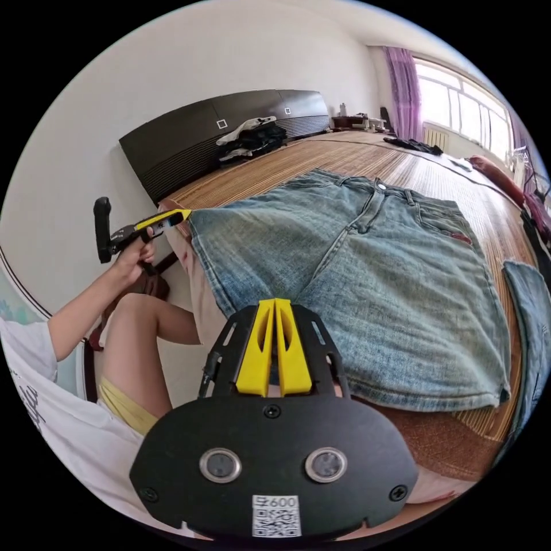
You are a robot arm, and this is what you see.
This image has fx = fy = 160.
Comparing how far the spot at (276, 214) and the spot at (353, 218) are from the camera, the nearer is the spot at (353, 218).
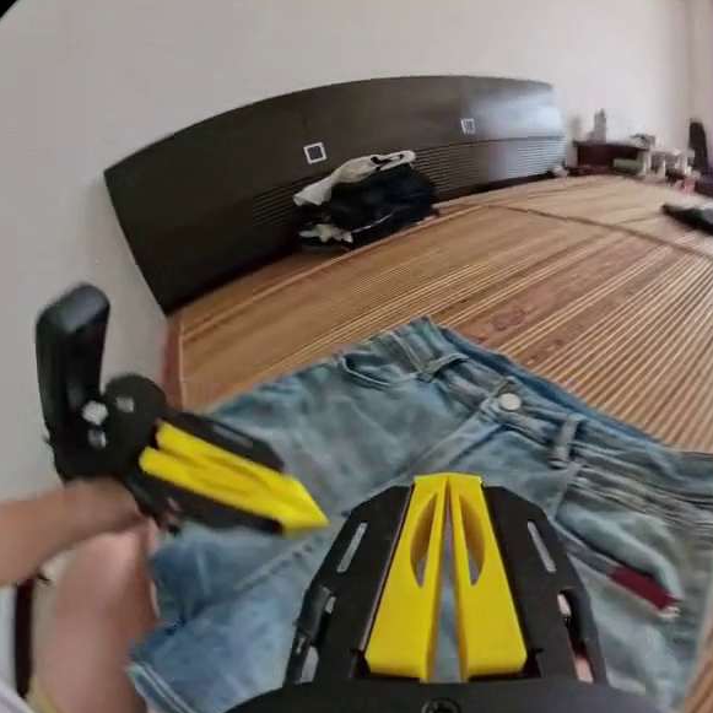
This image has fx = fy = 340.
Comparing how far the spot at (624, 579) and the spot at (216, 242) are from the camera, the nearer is the spot at (624, 579).
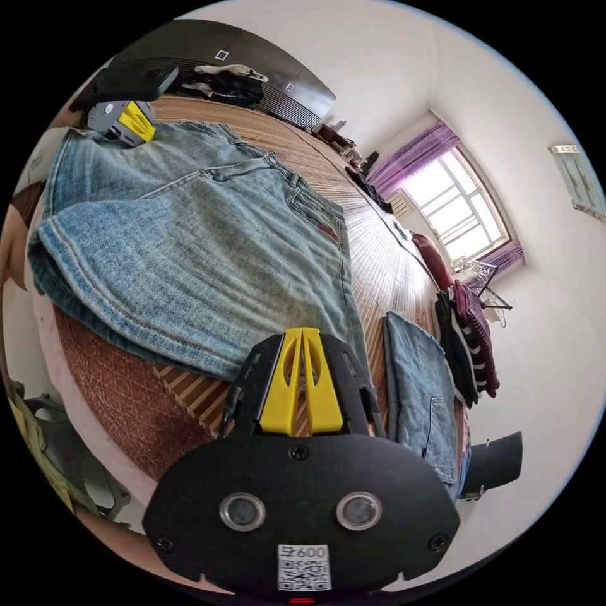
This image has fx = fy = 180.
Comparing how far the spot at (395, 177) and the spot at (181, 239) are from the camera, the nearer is the spot at (181, 239).
